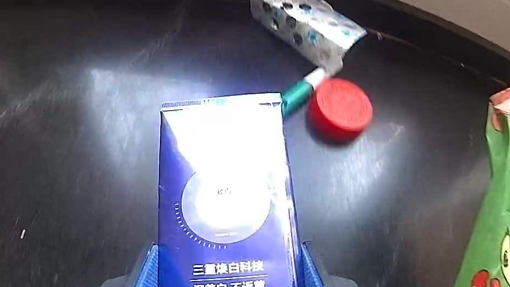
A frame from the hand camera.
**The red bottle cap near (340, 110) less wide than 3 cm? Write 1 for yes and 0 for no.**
0

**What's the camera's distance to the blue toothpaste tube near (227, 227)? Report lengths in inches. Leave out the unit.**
4.9

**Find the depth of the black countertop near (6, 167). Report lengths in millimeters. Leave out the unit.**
233

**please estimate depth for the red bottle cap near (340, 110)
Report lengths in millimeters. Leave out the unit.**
268

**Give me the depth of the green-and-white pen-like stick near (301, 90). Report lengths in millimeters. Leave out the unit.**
277

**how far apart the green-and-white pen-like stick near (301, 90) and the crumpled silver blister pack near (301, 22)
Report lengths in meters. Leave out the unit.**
0.068

